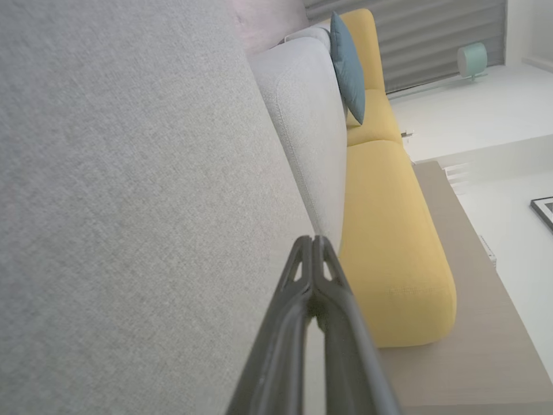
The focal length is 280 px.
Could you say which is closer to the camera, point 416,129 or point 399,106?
point 416,129

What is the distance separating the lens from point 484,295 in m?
0.94

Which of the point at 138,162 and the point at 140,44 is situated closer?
the point at 138,162

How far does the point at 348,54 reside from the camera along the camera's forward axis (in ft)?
5.23

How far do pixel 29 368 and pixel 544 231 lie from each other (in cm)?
200.9

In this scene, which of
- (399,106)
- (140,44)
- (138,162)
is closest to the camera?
(138,162)

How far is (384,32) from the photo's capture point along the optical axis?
3084 millimetres

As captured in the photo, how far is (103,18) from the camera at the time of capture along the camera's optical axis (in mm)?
179

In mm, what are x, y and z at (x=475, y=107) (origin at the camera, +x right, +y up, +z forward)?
(1710, 871, 2242)

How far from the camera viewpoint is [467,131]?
6.449ft

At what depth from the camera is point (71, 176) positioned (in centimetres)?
14.5

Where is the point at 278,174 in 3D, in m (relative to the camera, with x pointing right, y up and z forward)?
(0.004, 0.044, 0.385)

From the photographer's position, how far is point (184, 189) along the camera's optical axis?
0.21 metres

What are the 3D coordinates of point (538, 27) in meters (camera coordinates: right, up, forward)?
(2.741, 1.915, 2.592)

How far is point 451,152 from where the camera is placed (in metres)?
1.80

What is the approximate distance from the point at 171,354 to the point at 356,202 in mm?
1055

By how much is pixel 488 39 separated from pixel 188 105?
402.1cm

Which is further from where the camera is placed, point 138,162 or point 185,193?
point 185,193

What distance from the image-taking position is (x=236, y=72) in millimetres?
337

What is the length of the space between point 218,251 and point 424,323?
801 millimetres

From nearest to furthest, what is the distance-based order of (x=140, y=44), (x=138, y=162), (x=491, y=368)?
(x=138, y=162)
(x=140, y=44)
(x=491, y=368)

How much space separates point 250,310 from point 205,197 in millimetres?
109

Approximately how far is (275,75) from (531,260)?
154.5cm
